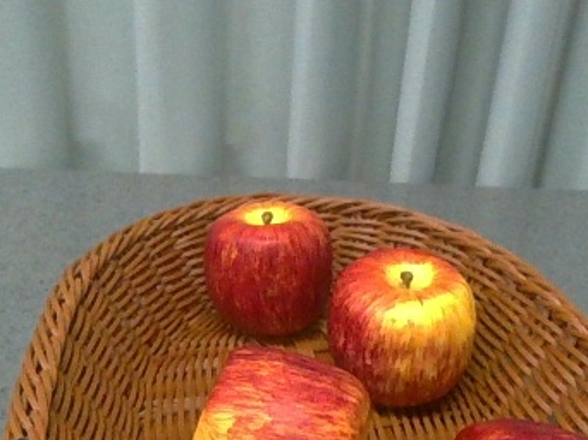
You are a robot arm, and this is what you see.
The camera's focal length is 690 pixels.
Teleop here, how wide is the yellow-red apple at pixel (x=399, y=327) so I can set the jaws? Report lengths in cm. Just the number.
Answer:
7
